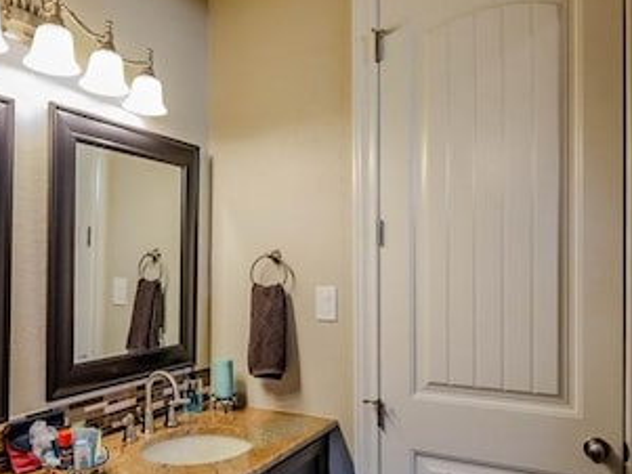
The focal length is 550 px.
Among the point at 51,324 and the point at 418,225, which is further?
the point at 418,225

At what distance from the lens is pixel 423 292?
1.78 meters

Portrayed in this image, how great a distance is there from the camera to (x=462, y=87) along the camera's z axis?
1.77 metres

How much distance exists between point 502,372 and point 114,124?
139 cm

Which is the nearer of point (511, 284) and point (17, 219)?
point (17, 219)

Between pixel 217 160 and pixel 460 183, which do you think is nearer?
pixel 460 183

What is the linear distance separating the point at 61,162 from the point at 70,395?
0.67 meters

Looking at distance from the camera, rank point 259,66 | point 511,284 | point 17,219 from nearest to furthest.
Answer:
point 17,219, point 511,284, point 259,66

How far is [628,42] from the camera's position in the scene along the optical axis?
1603 mm

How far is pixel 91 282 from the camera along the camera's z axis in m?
1.60

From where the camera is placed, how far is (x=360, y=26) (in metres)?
1.92

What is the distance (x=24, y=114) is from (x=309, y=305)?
1095 millimetres

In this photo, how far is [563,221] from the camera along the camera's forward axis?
165 cm

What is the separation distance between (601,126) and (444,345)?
734 mm

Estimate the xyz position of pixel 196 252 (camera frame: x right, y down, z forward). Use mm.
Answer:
(-465, 63, 2046)

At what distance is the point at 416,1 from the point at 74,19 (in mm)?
1061

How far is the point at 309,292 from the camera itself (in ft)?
6.42

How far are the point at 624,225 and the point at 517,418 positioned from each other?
0.60 meters

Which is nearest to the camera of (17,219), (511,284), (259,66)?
(17,219)

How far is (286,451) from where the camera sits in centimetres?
155

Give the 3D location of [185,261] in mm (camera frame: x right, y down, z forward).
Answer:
(-494, 92, 1996)

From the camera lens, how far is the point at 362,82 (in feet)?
6.21

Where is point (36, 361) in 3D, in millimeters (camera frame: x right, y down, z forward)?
(-769, 343, 1398)
